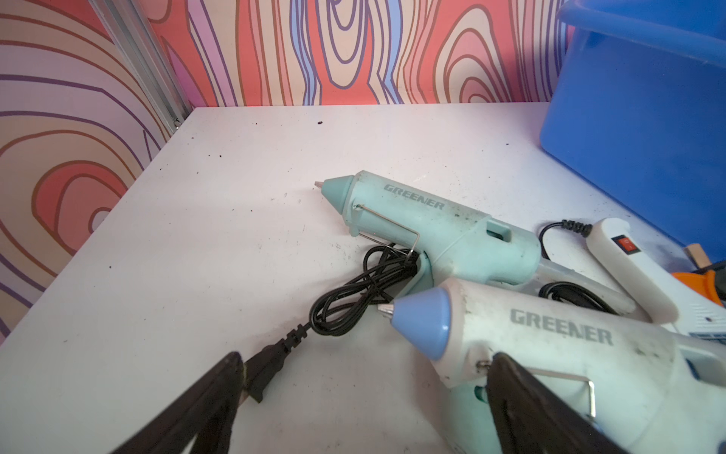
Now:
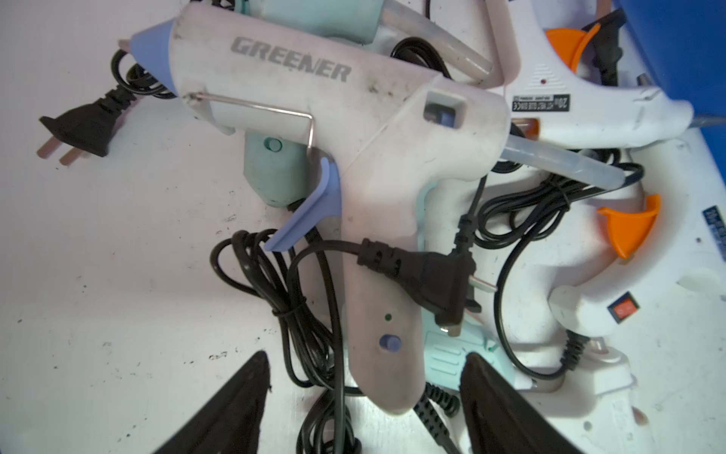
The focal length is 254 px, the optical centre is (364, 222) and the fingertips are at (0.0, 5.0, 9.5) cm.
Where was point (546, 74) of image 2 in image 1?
[707, 313]
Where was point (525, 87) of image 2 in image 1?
[694, 324]
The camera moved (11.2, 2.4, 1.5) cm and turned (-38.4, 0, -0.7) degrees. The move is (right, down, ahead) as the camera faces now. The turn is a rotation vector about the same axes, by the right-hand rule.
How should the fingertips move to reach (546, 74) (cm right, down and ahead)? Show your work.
Match in image 1: (707, 313)
Lens distortion: small
Without the rotation = (707, 313) rotated by (38.4, 0, 0.7) degrees = (703, 140)
Disparity in x = 703 - 546 = 157 px
Pixels from centre = 703 - 364 = 339 px
Depth = (focal length × move right - pixels from centre × move ahead) / disparity = (254 × 11.2 - 339 × 1.5) / 157 = (2844.8 - 508.5) / 157 = 2336.3 / 157 = 14.9 cm
Right of the camera ≈ 10.7 cm
Down from the camera ≈ -8.2 cm
Offset = (right, down, depth) - fingertips = (10.7, -8.2, 14.9) - (0.0, 5.0, 9.5) = (10.7, -13.2, 5.4) cm
Is that point where the fingertips would close? no
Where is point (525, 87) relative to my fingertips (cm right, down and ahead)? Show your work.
Match in image 1: (694, 324)
Lens distortion: small
Without the rotation = (694, 324) rotated by (38.4, 0, 0.7) degrees = (682, 151)
Disparity in x = 682 - 525 = 157 px
Pixels from centre = 682 - 364 = 318 px
Depth = (focal length × move right - pixels from centre × move ahead) / disparity = (254 × 11.2 - 318 × 1.5) / 157 = (2844.8 - 477) / 157 = 2367.8 / 157 = 15.1 cm
Right of the camera ≈ 9.6 cm
Down from the camera ≈ -7.5 cm
Offset = (right, down, depth) - fingertips = (9.6, -7.5, 15.1) - (0.0, 5.0, 9.5) = (9.6, -12.5, 5.6) cm
Is that point where the fingertips would close? no
